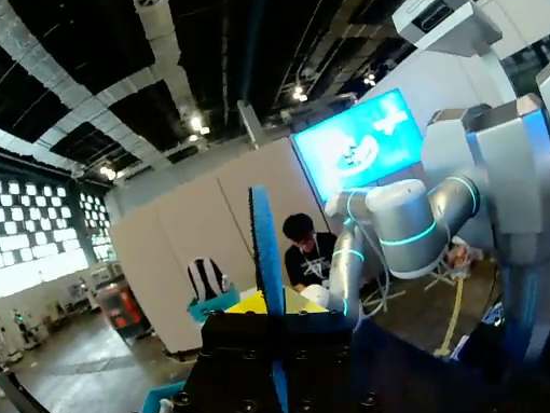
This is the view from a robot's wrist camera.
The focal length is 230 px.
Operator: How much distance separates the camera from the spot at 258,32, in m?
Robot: 3.474 m.
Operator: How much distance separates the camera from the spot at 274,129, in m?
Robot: 6.841 m.
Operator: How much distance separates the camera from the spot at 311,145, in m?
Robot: 1.925 m.
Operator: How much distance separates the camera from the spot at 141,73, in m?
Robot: 3.130 m.
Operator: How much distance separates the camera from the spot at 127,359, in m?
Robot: 2.462 m.
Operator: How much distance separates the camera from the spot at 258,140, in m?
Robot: 5.920 m.
